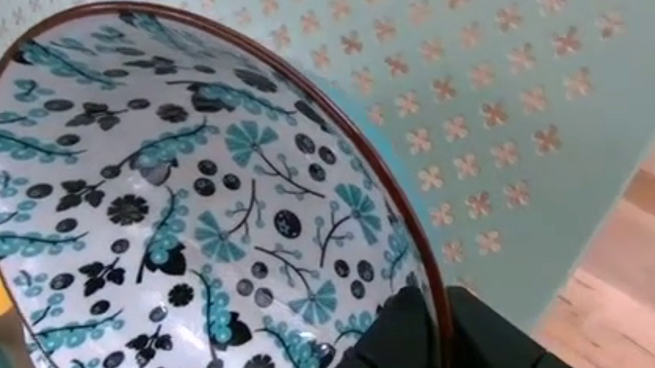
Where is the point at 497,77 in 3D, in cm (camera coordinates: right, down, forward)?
(4.7, -2.9, 13.8)

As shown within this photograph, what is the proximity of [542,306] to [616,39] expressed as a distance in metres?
0.07

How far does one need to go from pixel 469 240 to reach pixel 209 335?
0.293 feet

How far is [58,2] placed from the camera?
0.22 meters

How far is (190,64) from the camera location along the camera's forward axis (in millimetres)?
139

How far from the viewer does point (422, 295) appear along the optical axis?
95 mm

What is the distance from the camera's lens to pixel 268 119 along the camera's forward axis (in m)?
0.15

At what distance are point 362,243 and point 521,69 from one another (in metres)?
0.07

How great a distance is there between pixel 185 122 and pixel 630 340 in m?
0.25

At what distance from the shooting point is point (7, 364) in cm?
50.6

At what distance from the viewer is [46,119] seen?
150mm

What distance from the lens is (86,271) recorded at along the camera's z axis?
16.6 cm

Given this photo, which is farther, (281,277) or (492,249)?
(281,277)

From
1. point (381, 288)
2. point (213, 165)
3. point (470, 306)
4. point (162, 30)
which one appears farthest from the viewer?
point (213, 165)

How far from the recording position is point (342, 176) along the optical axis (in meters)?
0.14

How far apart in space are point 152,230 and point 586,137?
5.28 inches

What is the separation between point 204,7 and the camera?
187mm

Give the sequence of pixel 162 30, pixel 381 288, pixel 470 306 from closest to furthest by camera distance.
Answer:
pixel 470 306, pixel 162 30, pixel 381 288

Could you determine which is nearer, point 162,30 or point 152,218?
point 162,30

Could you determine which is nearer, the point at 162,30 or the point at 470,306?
the point at 470,306

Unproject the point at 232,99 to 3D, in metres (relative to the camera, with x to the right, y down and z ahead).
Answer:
(-0.026, -0.023, 0.147)

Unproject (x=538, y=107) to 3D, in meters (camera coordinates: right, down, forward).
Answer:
(0.057, -0.021, 0.133)

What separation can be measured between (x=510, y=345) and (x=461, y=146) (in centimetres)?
8.2
